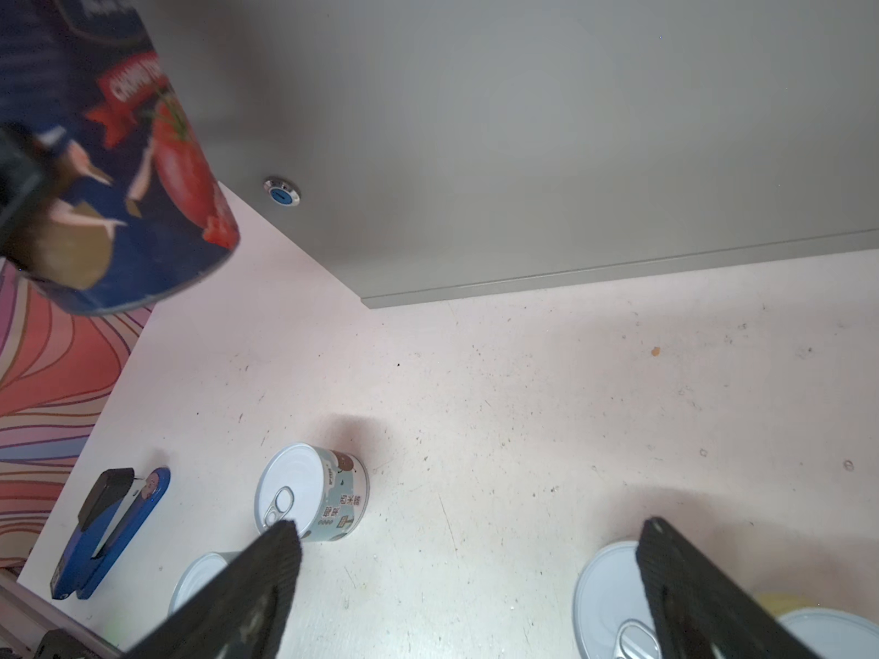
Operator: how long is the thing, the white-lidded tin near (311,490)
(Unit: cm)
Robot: 9.5 centimeters
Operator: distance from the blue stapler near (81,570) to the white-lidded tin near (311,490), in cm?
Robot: 36.7 centimeters
